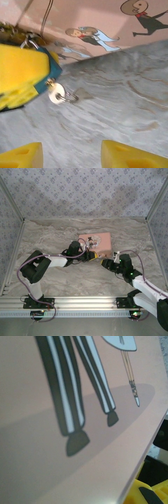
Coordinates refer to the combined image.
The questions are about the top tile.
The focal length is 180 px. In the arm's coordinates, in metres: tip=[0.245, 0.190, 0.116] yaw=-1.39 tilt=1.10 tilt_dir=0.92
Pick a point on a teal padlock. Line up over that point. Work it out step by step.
Teal padlock: at (54, 69)
Where the gripper would land: (167, 141)
Offset right in the picture ≈ -0.020 m
Offset up in the picture ≈ 0.050 m
Picture right, in the arm's axes = (cos(yaw), sin(yaw)) = (cos(-1.39), sin(-1.39)) = (0.180, -0.984)
Picture up, in the arm's axes = (-sin(yaw), cos(yaw)) = (0.984, 0.180)
Move = offset right · picture right + offset up · picture up = -0.020 · (0.180, -0.984) + 0.050 · (0.984, 0.180) = (0.046, 0.029) m
Goal = tip + move = (0.245, 0.190) + (0.046, 0.029) = (0.291, 0.219) m
Length of the move = √(0.046² + 0.029²) = 0.054 m
Lined up already (within 0.02 m)? 0.054 ≥ 0.02, so no
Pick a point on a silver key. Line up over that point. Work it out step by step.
Silver key: at (55, 93)
Where the gripper would land: (167, 141)
Offset right in the picture ≈ -0.024 m
Offset up in the picture ≈ 0.035 m
Picture right, in the arm's axes = (cos(yaw), sin(yaw)) = (cos(-1.39), sin(-1.39)) = (0.180, -0.984)
Picture up, in the arm's axes = (-sin(yaw), cos(yaw)) = (0.984, 0.180)
Move = offset right · picture right + offset up · picture up = -0.024 · (0.180, -0.984) + 0.035 · (0.984, 0.180) = (0.030, 0.030) m
Goal = tip + move = (0.245, 0.190) + (0.030, 0.030) = (0.275, 0.220) m
Length of the move = √(0.030² + 0.030²) = 0.042 m
Lined up already (within 0.02 m)? 0.042 ≥ 0.02, so no
